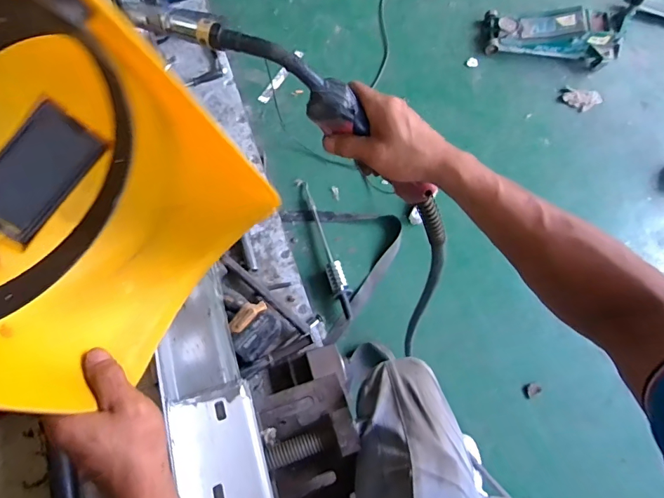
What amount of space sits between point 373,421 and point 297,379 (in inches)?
11.81

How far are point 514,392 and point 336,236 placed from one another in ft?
2.809

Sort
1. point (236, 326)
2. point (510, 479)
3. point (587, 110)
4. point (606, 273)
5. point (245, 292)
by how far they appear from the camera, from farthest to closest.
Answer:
point (587, 110) → point (510, 479) → point (245, 292) → point (236, 326) → point (606, 273)

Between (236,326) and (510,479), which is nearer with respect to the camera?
(236,326)

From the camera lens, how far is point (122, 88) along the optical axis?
0.239 meters

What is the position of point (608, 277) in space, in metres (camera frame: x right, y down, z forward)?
(0.237, 0.024, 0.357)

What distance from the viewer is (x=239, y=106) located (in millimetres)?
1223

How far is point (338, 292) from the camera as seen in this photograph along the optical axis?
1514 millimetres

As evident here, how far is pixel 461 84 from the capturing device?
1.920 meters

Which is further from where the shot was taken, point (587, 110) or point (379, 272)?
point (587, 110)

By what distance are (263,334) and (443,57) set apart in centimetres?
172.5

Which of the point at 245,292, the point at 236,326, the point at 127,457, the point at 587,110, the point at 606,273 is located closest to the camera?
the point at 127,457

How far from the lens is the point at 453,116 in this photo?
74.30 inches

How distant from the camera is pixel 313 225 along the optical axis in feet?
5.416

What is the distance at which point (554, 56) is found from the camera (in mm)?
2066

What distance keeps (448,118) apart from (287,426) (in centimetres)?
163.8

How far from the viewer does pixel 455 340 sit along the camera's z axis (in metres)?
1.536

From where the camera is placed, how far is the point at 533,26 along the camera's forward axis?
2076 mm

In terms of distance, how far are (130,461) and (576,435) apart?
1532 millimetres

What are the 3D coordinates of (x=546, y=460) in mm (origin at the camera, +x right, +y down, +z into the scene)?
(717, 708, 1391)

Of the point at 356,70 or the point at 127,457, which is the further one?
the point at 356,70

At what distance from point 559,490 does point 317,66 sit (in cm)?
207.9

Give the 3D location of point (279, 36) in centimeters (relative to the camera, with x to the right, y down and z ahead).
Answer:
(-26.7, -108.3, 211.1)
